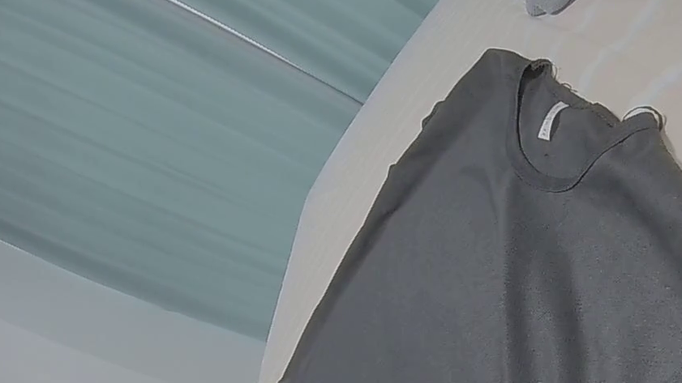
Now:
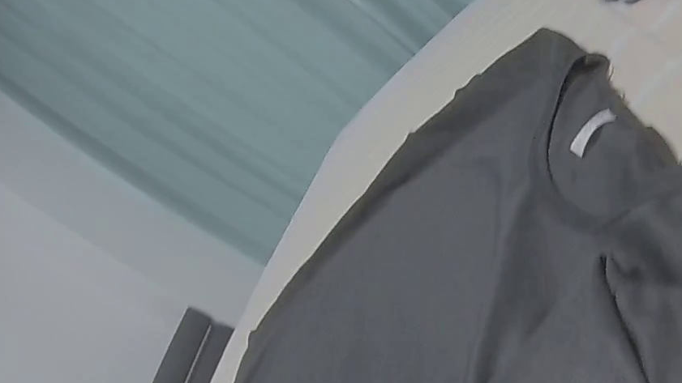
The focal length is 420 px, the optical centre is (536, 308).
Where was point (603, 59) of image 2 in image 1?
[546, 63]
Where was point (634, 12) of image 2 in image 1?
[561, 20]
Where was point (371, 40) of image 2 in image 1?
[319, 99]
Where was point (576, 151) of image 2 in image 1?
[544, 137]
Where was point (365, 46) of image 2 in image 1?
[314, 106]
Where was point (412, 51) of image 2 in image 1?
[360, 98]
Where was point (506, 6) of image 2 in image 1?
[444, 40]
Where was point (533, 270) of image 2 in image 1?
[533, 231]
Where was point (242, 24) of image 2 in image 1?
[193, 110]
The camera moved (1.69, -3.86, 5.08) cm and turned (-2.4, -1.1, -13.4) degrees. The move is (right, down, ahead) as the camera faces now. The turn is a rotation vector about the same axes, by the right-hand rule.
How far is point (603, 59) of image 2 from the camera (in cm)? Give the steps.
Same point in image 1: (546, 63)
Lens distortion: too large to triangulate
Depth by eye: about 26.7 cm
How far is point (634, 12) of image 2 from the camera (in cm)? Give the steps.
Same point in image 1: (561, 20)
Lens distortion: too large to triangulate
Depth by eye: about 28.5 cm
